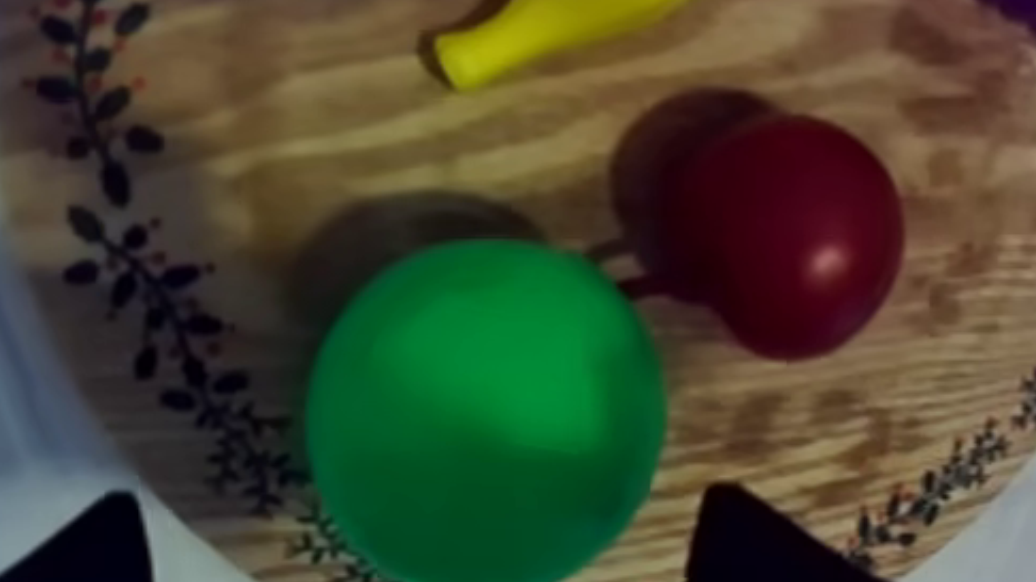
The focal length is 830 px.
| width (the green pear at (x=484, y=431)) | 7.0 cm. |
